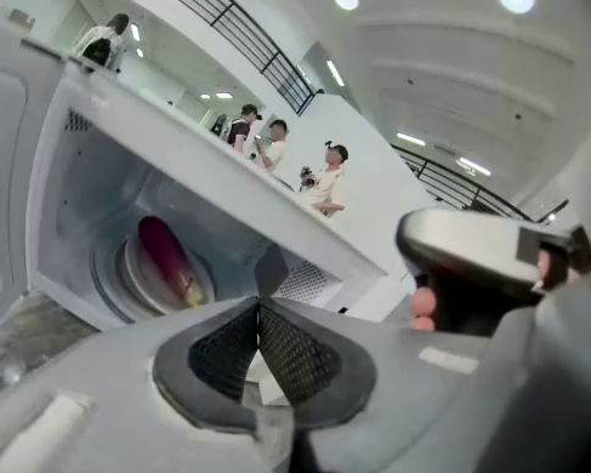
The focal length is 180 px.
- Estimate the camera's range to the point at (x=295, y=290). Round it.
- 9 in.
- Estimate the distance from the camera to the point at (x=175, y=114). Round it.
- 3 in.
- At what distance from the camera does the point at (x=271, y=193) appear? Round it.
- 5 in.
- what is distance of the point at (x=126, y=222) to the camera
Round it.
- 9 in.
